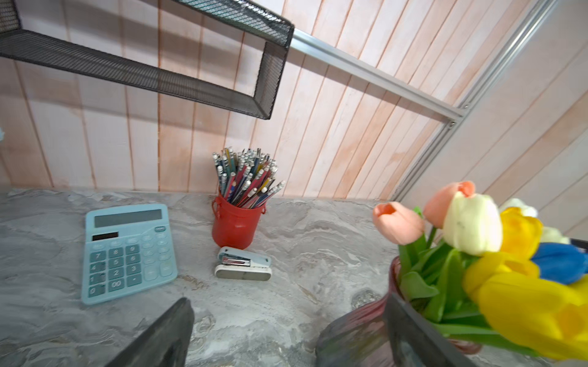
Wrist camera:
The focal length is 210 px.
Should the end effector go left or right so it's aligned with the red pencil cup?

Left

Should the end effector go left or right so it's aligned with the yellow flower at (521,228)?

Right

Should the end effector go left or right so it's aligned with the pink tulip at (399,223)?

Right

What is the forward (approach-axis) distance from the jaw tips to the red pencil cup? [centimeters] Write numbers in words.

Twenty-five centimetres

